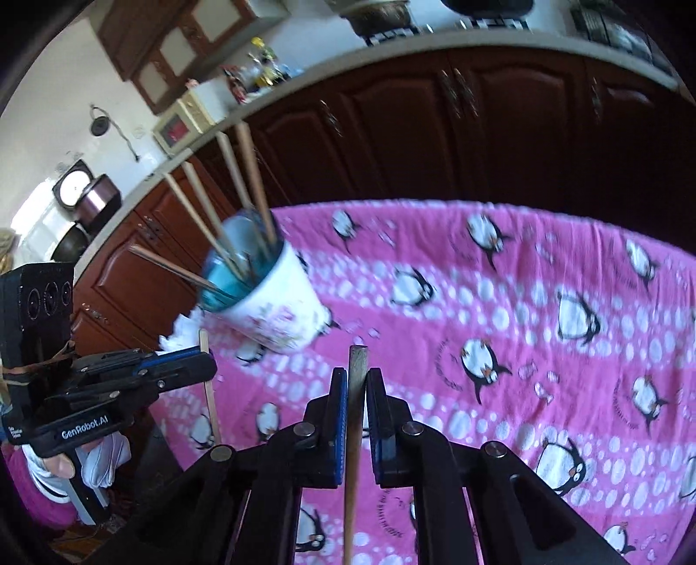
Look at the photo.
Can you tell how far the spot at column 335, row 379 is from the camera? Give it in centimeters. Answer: 10.8 centimeters, roughly.
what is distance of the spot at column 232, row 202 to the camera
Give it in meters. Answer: The camera is 1.258 meters from the spot at column 232, row 202.
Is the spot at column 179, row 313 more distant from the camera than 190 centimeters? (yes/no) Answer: No.
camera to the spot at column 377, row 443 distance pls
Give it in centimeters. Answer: Roughly 7.5 centimeters from the viewpoint.
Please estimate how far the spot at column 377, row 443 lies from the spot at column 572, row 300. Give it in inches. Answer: Looks like 10.0 inches.
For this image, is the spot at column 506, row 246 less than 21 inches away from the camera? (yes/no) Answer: Yes.
